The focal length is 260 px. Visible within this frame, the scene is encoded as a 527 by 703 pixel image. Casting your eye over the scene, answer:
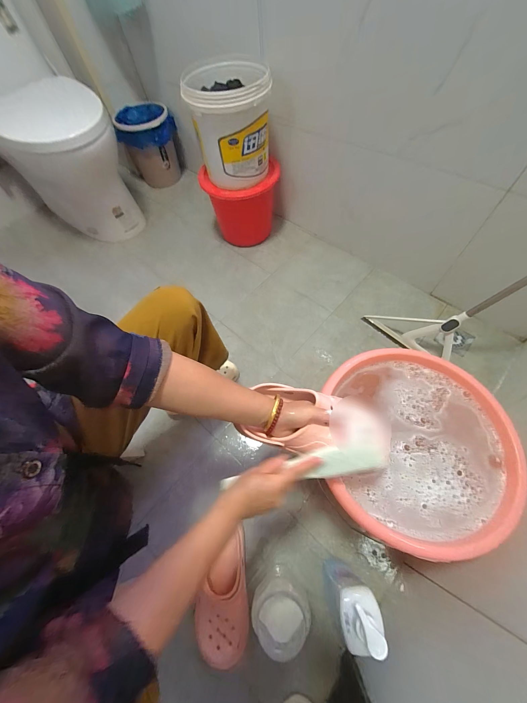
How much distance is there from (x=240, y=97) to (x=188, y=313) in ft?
2.318

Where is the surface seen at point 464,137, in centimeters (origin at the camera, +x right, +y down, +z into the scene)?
(54.9, -58.3, 70.5)

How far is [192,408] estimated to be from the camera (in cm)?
34.4

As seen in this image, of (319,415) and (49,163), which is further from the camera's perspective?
(49,163)

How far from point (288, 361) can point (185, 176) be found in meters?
1.316

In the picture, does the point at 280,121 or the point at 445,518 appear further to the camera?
the point at 280,121

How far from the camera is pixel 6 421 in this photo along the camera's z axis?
20.3 centimetres

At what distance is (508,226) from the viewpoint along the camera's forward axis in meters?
0.774

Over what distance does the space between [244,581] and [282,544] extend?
0.117 meters

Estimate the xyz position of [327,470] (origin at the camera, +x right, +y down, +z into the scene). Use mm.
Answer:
(97, 179, 388)

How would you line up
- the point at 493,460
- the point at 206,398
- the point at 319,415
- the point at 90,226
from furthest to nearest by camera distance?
the point at 90,226, the point at 493,460, the point at 319,415, the point at 206,398

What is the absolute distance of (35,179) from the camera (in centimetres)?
110.8

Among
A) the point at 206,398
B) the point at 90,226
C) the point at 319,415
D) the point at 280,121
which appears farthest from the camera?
the point at 90,226

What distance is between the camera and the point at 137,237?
1304 millimetres

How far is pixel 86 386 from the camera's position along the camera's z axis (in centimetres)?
27.7

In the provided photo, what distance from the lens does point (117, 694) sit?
0.221 m

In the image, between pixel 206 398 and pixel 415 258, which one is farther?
pixel 415 258

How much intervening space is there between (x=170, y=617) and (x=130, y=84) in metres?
1.966

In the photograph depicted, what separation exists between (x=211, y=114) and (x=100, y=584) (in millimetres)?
1110

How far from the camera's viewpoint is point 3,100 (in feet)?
3.502

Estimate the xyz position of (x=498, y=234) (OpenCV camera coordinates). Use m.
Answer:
(0.731, -0.363, 0.802)

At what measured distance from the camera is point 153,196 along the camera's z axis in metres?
1.485

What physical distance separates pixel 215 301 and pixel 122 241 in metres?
0.676
